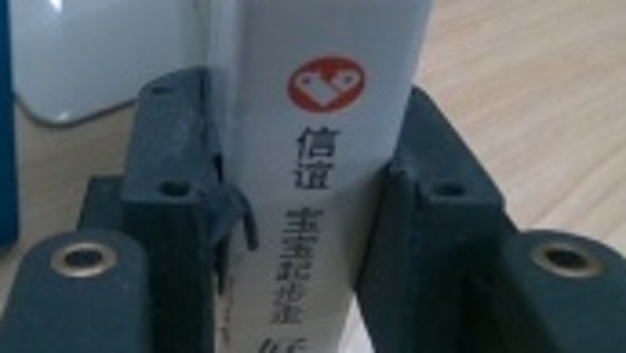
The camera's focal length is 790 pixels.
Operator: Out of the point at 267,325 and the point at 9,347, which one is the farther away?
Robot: point at 267,325
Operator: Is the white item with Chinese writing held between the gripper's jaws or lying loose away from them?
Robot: It is held between the gripper's two jaws.
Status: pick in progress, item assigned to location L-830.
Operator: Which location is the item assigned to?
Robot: The item is assigned to location L-830.
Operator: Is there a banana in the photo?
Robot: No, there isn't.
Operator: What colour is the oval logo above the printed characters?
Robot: Red and white
